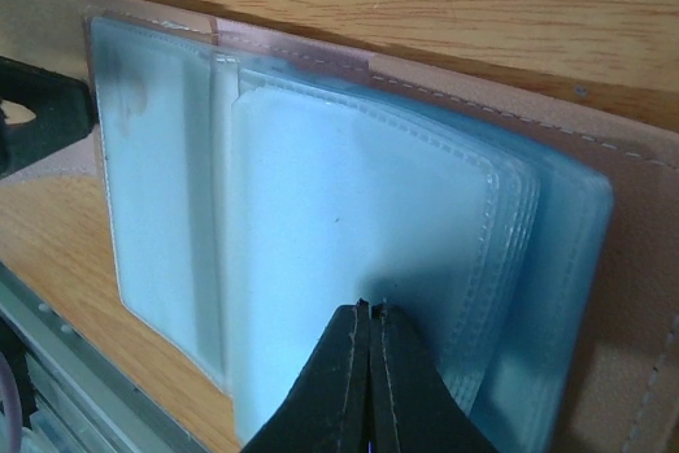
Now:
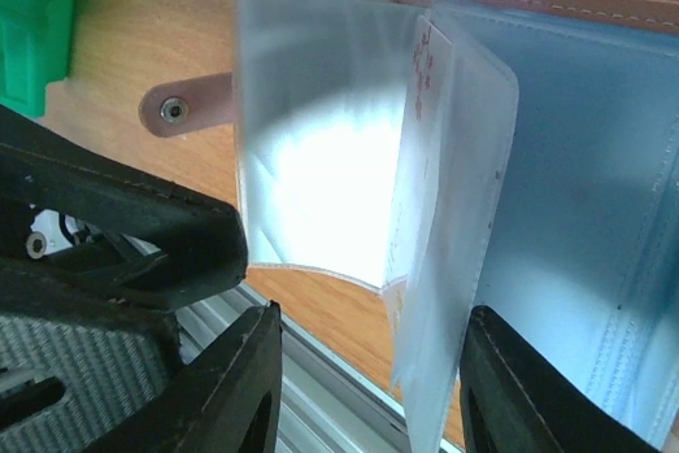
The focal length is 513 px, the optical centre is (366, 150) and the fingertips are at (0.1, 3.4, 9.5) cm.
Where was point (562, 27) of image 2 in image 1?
[368, 103]
